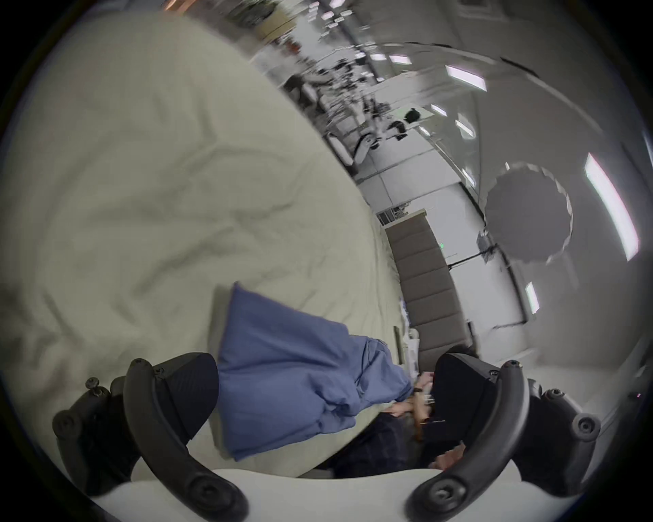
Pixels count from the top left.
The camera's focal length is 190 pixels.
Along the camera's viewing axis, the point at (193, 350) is 4.8 inches out.
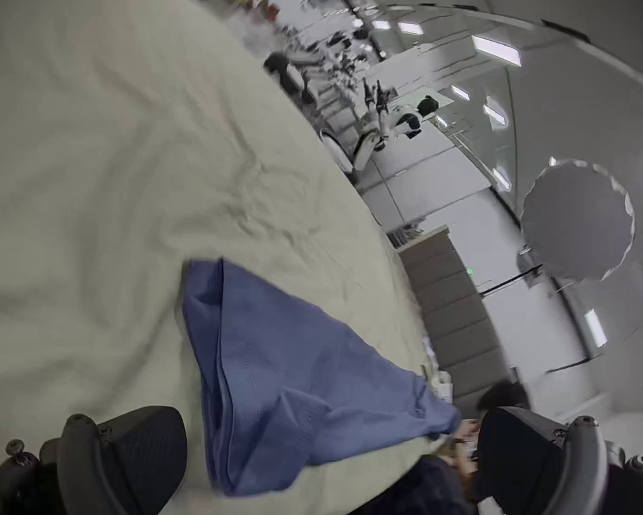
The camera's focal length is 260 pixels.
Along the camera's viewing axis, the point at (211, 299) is 7.1 inches out.
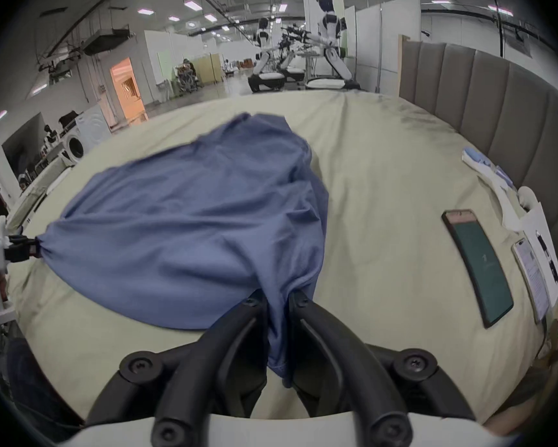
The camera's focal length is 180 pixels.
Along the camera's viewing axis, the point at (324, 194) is 7.8 inches out.
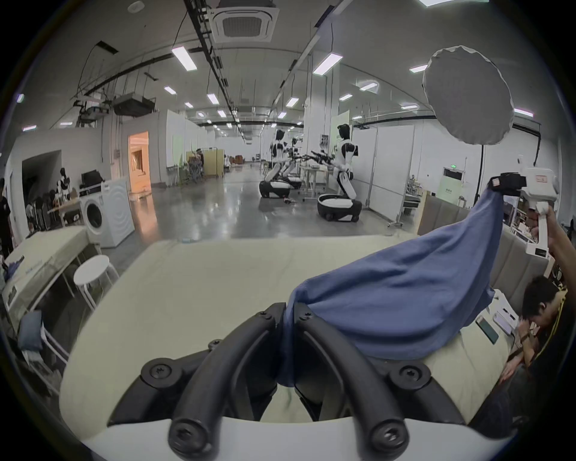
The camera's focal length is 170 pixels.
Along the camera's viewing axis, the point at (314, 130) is 210.4 inches out.
